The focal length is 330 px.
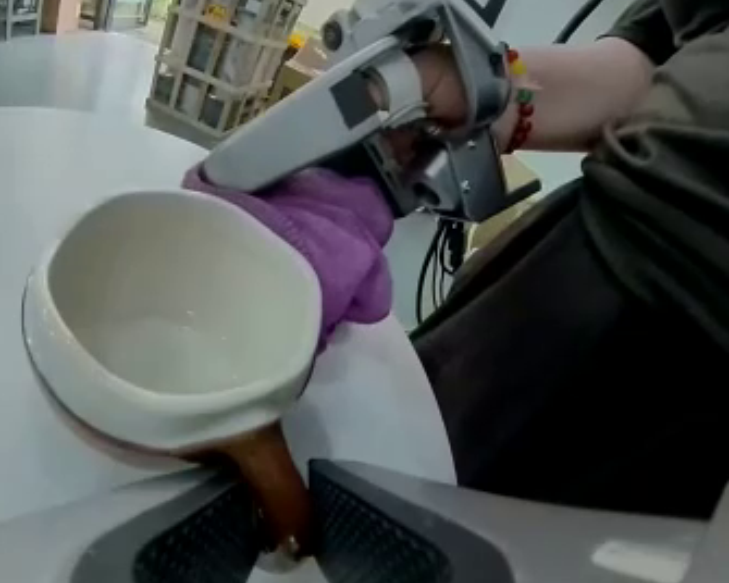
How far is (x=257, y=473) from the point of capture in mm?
86

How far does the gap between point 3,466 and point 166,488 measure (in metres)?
0.08

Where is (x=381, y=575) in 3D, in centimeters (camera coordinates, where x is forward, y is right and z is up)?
(6.8, 0.8, -7.0)

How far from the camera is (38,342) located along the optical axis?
6.0 centimetres

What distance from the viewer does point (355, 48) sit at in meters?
0.16

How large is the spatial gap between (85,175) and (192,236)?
15.4 cm

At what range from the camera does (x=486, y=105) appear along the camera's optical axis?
0.14 metres

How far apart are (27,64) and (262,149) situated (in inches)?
110.58

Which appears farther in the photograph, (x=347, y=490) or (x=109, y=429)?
(x=347, y=490)

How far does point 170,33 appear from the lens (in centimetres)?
135.9

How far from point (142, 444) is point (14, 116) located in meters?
0.29

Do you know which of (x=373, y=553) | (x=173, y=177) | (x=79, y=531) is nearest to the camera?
(x=79, y=531)

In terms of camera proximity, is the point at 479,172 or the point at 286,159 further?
the point at 479,172

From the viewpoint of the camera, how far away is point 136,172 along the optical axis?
0.20 m

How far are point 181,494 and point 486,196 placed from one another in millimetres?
195

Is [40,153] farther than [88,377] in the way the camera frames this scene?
Yes

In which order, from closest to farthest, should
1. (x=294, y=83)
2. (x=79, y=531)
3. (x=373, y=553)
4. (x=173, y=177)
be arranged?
(x=79, y=531) < (x=373, y=553) < (x=173, y=177) < (x=294, y=83)

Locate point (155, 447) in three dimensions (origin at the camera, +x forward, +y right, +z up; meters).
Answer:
(0.069, -0.053, -0.042)

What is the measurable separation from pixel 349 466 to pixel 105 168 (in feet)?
0.81

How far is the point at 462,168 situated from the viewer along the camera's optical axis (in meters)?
0.17

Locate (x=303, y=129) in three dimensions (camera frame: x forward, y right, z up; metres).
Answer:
(0.129, -0.023, 0.069)

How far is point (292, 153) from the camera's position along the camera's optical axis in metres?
0.13

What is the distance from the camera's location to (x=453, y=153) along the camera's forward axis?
0.548ft
